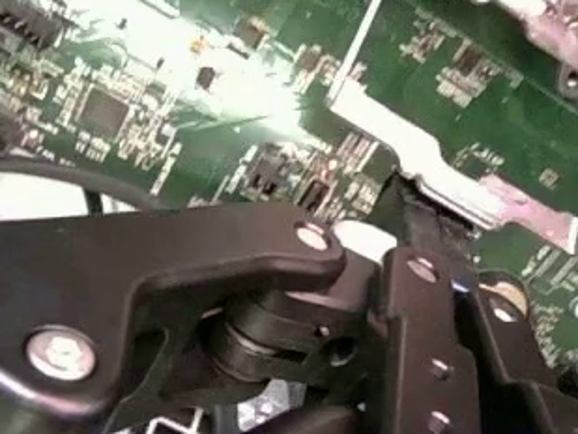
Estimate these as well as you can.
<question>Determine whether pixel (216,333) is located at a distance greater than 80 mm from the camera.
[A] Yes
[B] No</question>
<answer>[A]</answer>
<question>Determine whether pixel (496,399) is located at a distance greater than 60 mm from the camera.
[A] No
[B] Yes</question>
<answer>[B]</answer>
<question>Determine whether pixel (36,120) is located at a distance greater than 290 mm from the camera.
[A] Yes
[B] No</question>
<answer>[B]</answer>
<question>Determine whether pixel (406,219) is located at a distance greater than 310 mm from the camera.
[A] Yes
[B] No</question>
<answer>[B]</answer>
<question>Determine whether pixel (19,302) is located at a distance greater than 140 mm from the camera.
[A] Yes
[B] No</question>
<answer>[B]</answer>
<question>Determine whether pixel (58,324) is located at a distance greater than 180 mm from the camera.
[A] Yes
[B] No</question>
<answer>[B]</answer>
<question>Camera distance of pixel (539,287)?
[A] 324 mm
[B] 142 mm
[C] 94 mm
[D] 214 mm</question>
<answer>[D]</answer>
